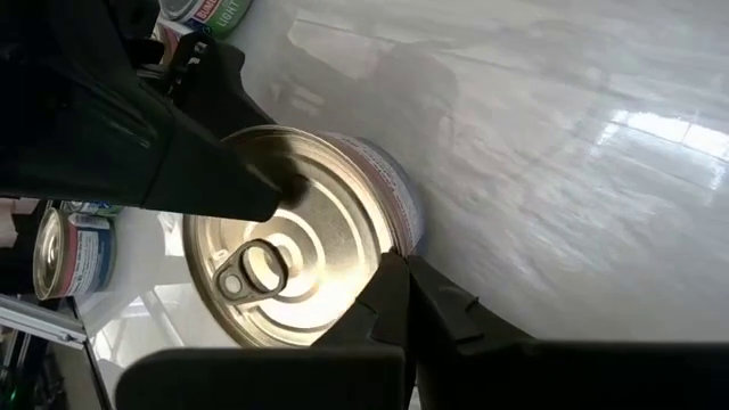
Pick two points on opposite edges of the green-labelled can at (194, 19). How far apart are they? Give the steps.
Physical size ≈ 5.1 cm
Edges: (166, 19), (240, 19)
Size in pixels = 240 - 166 = 74 px
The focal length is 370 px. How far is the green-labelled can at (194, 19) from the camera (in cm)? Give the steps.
Depth = focal length · physical size / size in pixels = 370 · 5.1 / 74 = 25.5 cm
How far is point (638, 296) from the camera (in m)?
0.107
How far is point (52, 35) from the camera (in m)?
0.087
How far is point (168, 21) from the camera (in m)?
0.274
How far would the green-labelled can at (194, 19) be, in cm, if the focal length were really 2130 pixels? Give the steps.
Depth = focal length · physical size / size in pixels = 2130 · 5.1 / 74 = 146.8 cm
